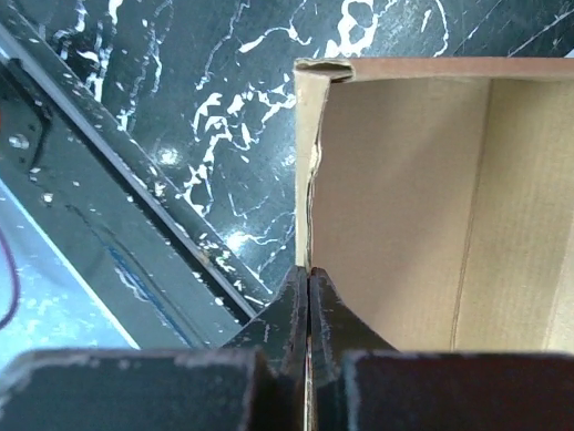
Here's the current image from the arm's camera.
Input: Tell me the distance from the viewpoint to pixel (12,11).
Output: Close to 15.2 in.
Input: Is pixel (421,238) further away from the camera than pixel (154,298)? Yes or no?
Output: No
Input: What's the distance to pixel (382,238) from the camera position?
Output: It's about 7.5 in away.
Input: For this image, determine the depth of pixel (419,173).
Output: Roughly 7.4 in from the viewpoint.
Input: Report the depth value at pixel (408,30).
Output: I'd estimate 8.7 in.
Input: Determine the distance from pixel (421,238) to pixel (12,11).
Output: Somewhere around 15.6 in.
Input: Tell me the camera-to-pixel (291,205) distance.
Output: Pixel (291,205) sits about 11.3 in away.
